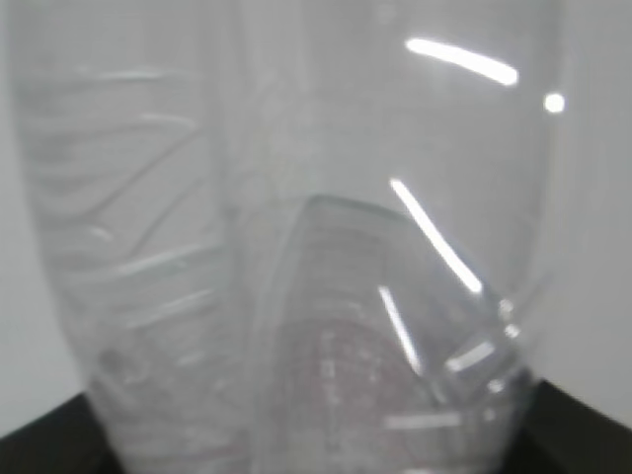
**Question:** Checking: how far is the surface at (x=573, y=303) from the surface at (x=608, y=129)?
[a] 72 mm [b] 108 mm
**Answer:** [b]

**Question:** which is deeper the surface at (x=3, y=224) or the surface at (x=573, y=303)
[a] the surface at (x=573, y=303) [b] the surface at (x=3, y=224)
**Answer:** [b]

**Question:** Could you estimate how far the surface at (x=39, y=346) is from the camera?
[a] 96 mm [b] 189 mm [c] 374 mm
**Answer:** [c]

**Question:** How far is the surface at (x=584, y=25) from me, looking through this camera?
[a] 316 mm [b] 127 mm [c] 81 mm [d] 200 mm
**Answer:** [a]

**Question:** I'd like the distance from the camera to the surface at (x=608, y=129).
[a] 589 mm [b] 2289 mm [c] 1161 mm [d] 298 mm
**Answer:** [d]

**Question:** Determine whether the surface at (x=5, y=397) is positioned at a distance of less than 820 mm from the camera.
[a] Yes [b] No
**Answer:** [a]

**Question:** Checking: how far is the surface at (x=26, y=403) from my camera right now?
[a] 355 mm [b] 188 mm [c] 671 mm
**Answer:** [a]

